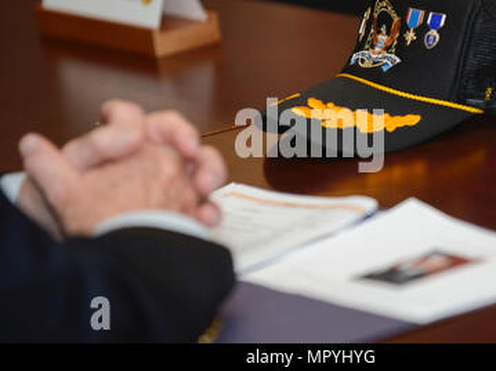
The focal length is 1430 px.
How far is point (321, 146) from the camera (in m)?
1.217
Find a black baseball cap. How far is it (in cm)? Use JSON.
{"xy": [445, 61], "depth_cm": 123.1}
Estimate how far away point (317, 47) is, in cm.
160.2
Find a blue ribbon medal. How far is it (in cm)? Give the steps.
Pixel: (413, 24)
Endpoints: (406, 44), (416, 8)
Span in pixels = √((416 - 406)² + (44 - 8)²) = 37 px
True span ≈ 3.3 cm
Depth = focal length · true span / span in pixels = 1430 · 3.3 / 37 = 127.5 cm
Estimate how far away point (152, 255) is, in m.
0.934
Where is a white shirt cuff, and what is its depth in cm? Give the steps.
Pixel: (155, 224)
Endpoints: (100, 224), (210, 232)
Span in pixels = √((210 - 100)² + (232 - 224)²) = 110 px
True span ≈ 7.5 cm
Depth = focal length · true span / span in pixels = 1430 · 7.5 / 110 = 97.5 cm
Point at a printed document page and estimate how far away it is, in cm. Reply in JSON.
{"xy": [424, 265], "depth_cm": 95.9}
